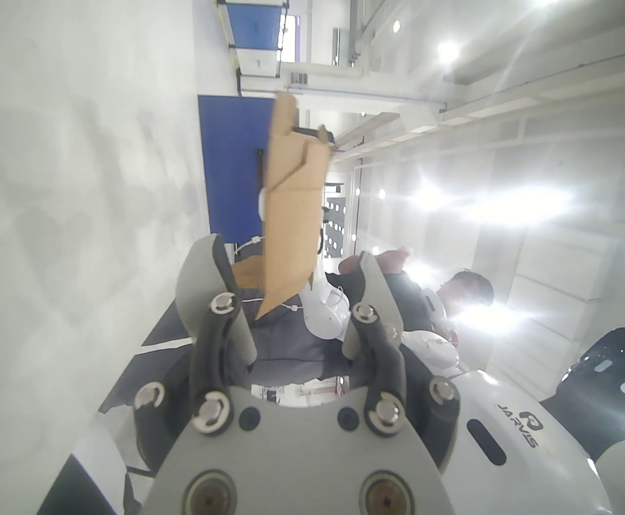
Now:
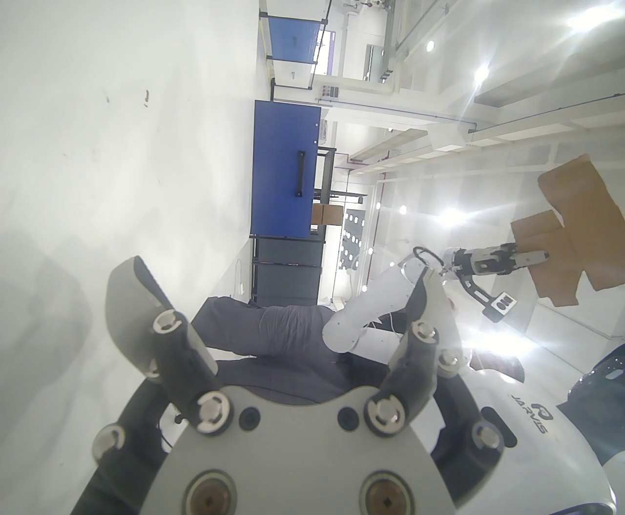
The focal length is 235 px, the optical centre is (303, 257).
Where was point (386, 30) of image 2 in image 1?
[351, 12]
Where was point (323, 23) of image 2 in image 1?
[285, 7]
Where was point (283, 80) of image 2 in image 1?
[249, 69]
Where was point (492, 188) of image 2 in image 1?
[467, 167]
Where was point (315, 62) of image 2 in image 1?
[280, 49]
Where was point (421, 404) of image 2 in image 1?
on the gripper
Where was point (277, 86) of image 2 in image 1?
[243, 76]
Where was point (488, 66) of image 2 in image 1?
[454, 44]
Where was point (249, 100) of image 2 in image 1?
[188, 97]
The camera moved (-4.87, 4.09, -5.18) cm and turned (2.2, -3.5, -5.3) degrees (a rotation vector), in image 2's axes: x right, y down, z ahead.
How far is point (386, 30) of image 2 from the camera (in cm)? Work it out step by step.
In image 1: (351, 12)
Lens distortion: too large to triangulate
Depth ≈ 489.1 cm
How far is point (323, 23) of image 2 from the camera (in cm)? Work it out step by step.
In image 1: (285, 7)
Lens distortion: too large to triangulate
Depth ≈ 346.1 cm
